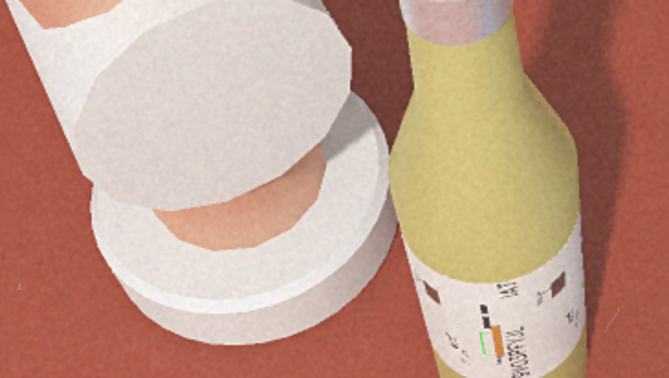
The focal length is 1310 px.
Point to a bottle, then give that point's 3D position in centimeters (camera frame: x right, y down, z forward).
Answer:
(484, 186), at (4.4, -0.1, 38.1)

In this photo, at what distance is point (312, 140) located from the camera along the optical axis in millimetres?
474

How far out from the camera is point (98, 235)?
1.820 feet

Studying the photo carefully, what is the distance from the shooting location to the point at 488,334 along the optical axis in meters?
0.443

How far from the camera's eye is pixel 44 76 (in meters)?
0.448

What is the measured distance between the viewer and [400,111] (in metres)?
0.604

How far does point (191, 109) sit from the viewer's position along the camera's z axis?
1.431 ft

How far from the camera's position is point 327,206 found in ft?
1.768

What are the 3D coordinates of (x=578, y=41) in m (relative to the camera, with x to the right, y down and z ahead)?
(0.114, -0.069, 0.608)

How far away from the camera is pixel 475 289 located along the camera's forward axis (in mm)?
418

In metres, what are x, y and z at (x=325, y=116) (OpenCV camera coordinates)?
(-0.003, -0.025, 0.467)
